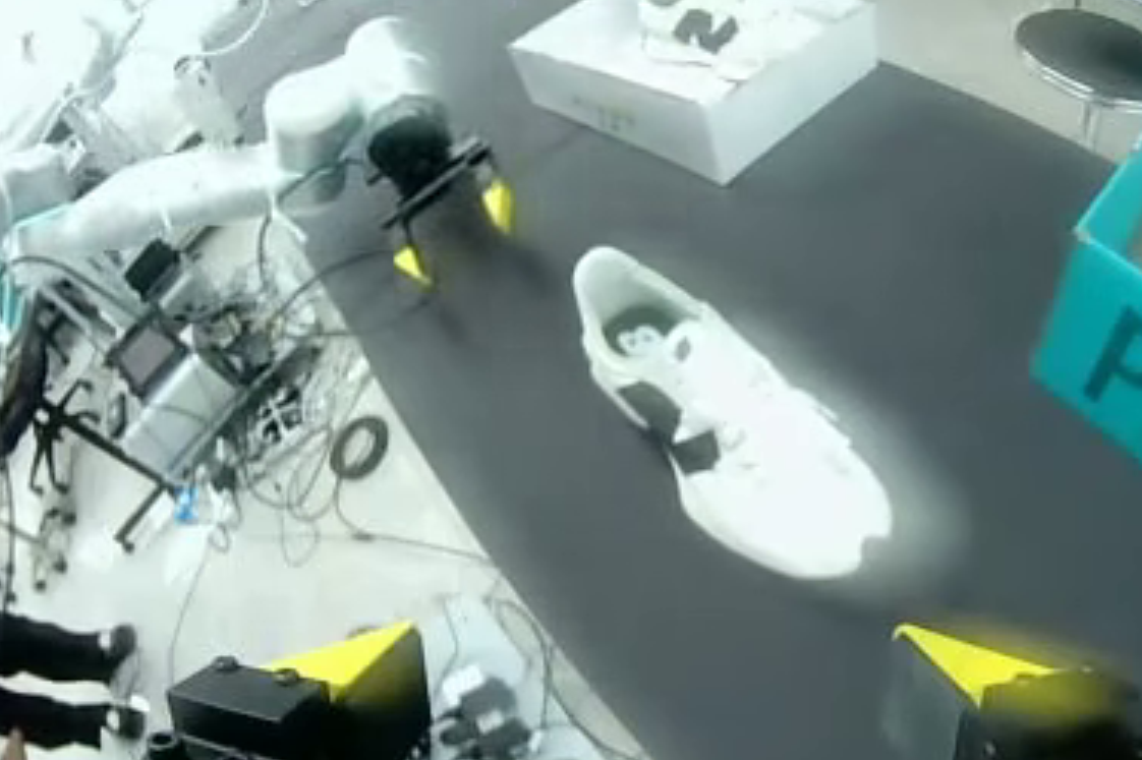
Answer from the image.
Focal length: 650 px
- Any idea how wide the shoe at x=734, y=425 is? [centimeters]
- approximately 9.9 cm
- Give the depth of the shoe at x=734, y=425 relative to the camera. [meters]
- approximately 0.407 m
